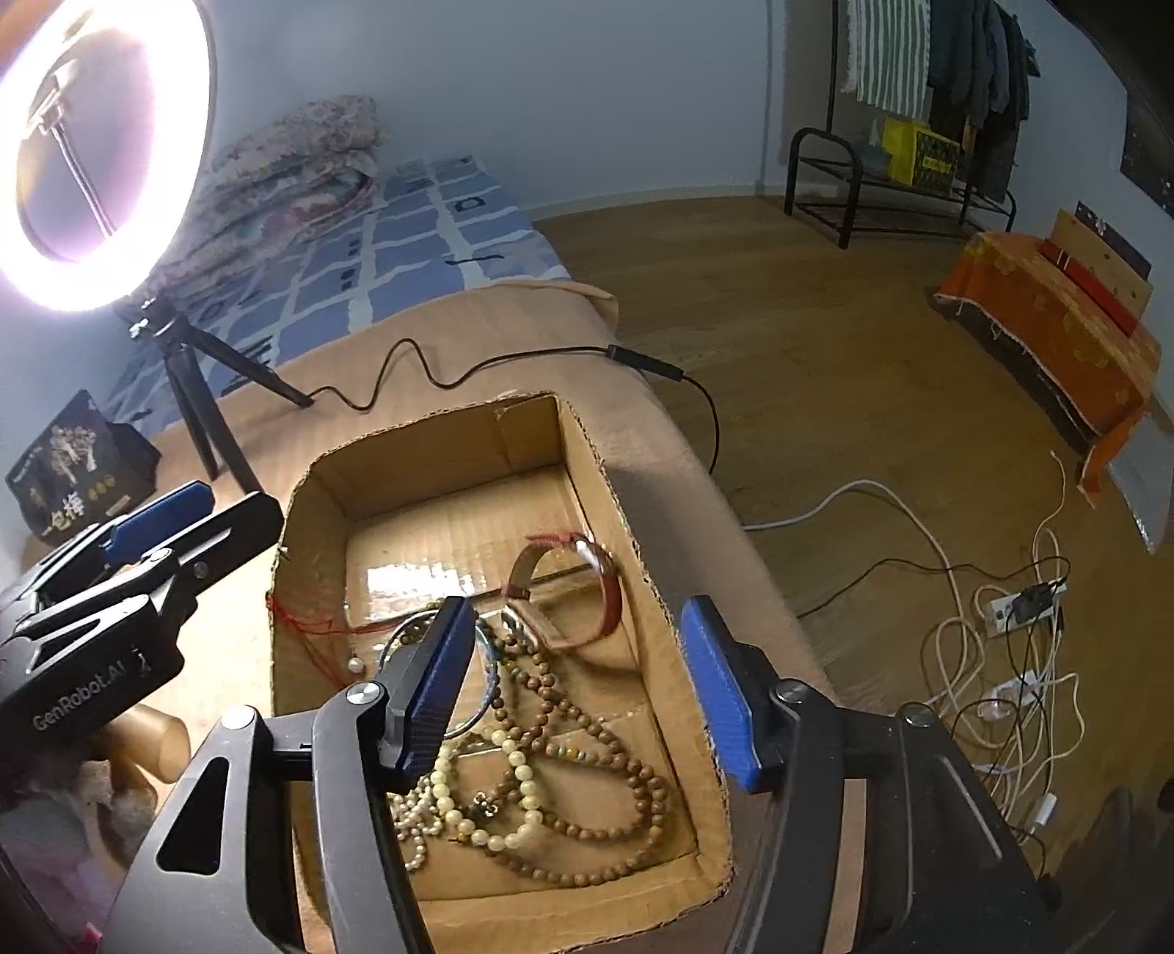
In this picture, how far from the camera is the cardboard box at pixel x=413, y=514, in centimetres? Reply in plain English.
The camera sees the cardboard box at pixel x=413, y=514 at a depth of 27.6 centimetres.
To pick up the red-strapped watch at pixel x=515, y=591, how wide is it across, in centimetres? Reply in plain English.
The estimated width of the red-strapped watch at pixel x=515, y=591 is 6.6 centimetres.
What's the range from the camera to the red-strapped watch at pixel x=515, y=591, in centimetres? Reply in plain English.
The z-distance from the camera to the red-strapped watch at pixel x=515, y=591 is 23.5 centimetres.
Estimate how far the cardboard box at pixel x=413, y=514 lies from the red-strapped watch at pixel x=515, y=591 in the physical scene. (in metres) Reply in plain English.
The estimated distance from the cardboard box at pixel x=413, y=514 to the red-strapped watch at pixel x=515, y=591 is 0.091 metres.
